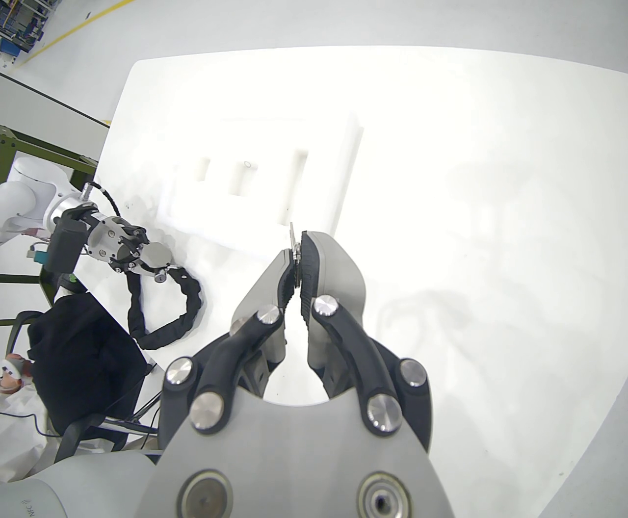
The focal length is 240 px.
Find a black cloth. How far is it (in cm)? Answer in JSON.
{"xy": [88, 362], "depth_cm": 58.1}
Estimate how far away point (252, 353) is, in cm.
7.8
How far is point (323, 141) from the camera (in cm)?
28.4
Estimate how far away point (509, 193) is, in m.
0.23
